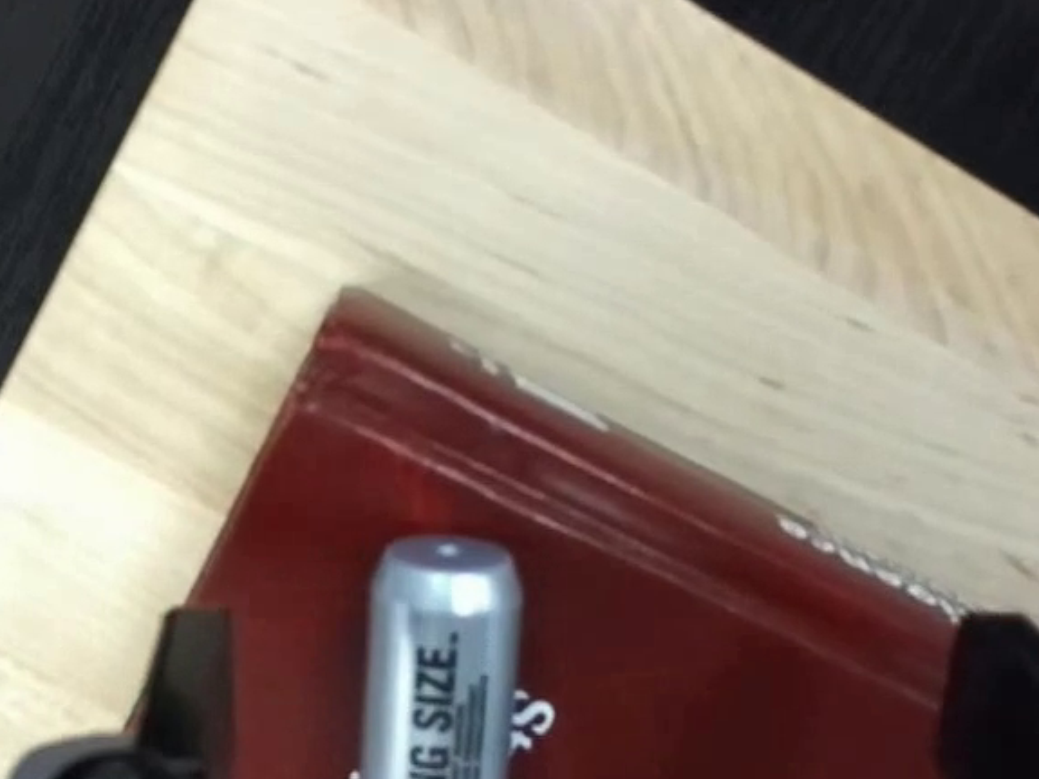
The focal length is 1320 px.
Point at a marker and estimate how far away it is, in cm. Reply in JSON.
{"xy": [438, 734], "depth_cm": 18.4}
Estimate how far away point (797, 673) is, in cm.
19.5
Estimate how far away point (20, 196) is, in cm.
108.5
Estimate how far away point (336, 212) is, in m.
0.218
